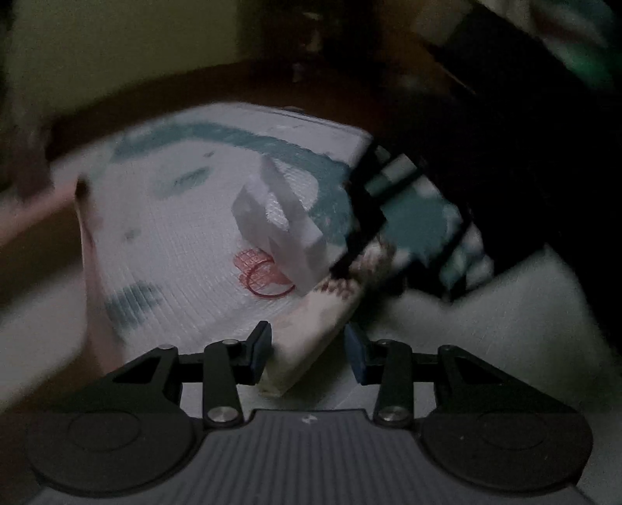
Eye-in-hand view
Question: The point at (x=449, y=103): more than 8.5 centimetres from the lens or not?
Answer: yes

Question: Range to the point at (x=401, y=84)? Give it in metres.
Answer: 1.05 metres

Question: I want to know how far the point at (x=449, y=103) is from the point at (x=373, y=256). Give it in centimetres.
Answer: 12 centimetres

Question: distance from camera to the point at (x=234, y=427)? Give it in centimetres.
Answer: 6 centimetres

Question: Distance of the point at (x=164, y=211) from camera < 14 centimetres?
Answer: no

